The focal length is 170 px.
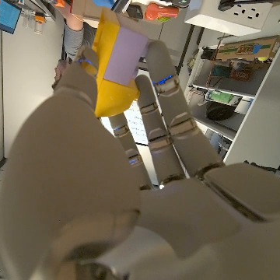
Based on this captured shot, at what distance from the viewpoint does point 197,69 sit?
2106mm

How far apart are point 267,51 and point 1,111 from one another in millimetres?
2558

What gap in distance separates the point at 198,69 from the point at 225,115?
1.746ft

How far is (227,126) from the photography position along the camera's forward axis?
2.09 metres

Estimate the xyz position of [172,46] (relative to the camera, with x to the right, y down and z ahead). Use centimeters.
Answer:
(31.8, -93.6, 206.8)

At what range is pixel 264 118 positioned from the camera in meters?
1.42

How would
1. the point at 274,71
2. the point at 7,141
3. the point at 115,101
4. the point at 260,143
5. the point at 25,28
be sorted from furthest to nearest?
the point at 7,141, the point at 25,28, the point at 260,143, the point at 274,71, the point at 115,101

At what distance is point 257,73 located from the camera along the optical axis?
1873 mm

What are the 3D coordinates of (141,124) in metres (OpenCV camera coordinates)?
(0.001, -0.161, 2.102)

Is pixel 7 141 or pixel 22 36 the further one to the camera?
pixel 7 141

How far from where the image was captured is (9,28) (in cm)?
135.4

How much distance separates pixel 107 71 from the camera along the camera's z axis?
12.4 centimetres

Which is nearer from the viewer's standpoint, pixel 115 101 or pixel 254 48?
pixel 115 101

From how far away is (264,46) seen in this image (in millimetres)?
1321

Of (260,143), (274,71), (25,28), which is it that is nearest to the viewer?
(274,71)

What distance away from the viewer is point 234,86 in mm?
2061

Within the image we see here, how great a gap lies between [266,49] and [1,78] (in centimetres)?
243.6

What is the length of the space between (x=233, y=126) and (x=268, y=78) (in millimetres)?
763

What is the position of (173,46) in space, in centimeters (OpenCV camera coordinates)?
(33.5, -92.9, 207.4)

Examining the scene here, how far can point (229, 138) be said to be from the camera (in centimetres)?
161.0

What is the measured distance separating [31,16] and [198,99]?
6.459 ft

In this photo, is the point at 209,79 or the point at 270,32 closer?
the point at 270,32

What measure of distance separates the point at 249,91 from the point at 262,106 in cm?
60.7
